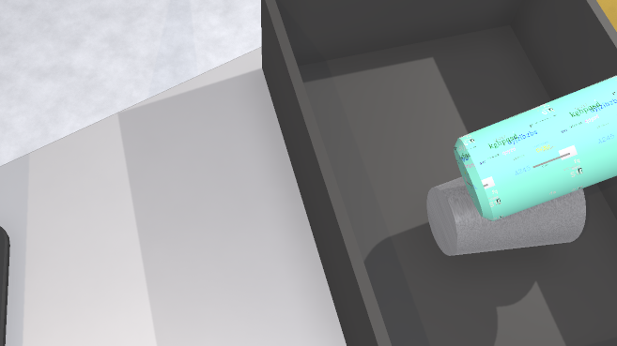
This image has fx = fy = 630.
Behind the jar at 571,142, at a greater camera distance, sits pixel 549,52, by 21.2 centimeters.
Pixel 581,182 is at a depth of 47.9 centimeters.
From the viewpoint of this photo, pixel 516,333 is 56.5 centimeters away.
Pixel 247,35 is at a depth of 165.8 centimeters.
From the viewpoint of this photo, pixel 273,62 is 61.3 centimeters away.
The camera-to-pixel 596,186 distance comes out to 64.4 centimeters.
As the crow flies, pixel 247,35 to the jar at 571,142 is 128.8 centimeters.
